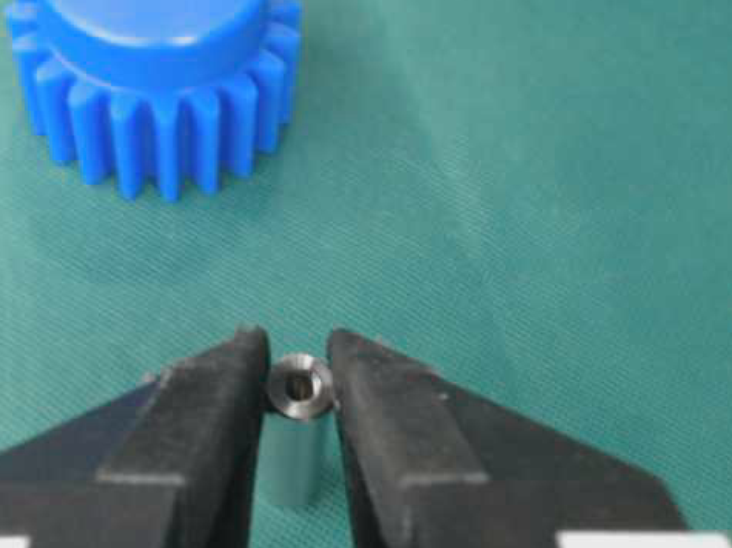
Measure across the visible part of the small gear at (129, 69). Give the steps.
Real size ≈ 6.0 cm
Edge pixels: (17, 69), (296, 69)
Size in pixels = 296 - 17 = 279 px
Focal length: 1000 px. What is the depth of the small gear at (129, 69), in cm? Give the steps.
Depth = focal length × real size / size in pixels = 1000 × 6.0 / 279 = 21.5 cm
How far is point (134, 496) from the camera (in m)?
0.086
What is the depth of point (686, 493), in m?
0.208
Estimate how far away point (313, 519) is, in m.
0.199
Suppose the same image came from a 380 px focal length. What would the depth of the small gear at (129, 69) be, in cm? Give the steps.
Depth = focal length × real size / size in pixels = 380 × 6.0 / 279 = 8.2 cm
